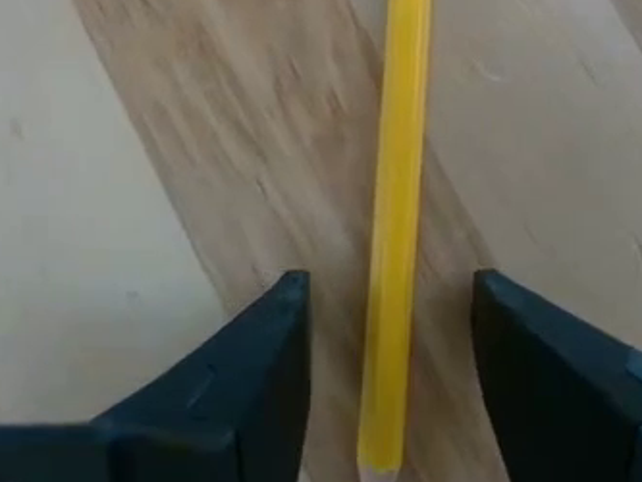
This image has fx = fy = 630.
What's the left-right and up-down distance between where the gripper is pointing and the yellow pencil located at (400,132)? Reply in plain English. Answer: The sideways and vertical offset from the gripper's axis to the yellow pencil located at (400,132) is 0.002 meters right and 0.028 meters up.
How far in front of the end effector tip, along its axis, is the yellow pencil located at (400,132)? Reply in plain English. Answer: Depth-wise, along the approach, the yellow pencil located at (400,132) lies in front of the fingers by 0.012 meters.
